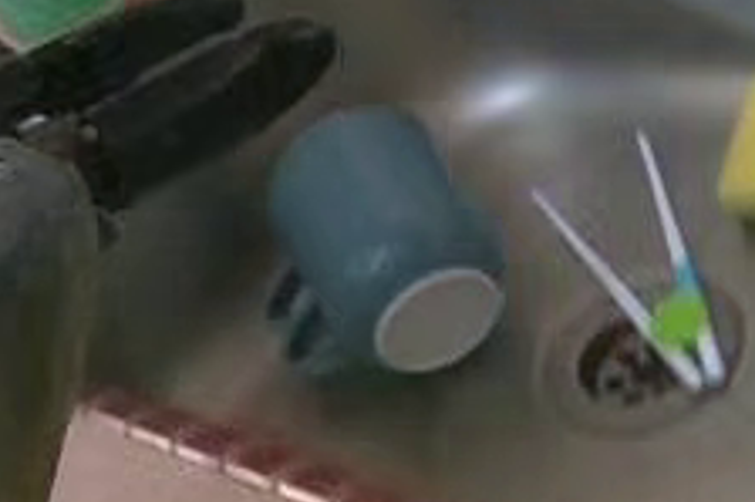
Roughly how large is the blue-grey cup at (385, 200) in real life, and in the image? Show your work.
Real span ≈ 12.0 cm
Opposite edges: (381, 105), (394, 371)
Span in pixels = √((394 - 381)² + (371 - 105)²) = 266 px
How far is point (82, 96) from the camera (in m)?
0.36
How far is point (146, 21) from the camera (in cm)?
38.5
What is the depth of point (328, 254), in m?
0.57
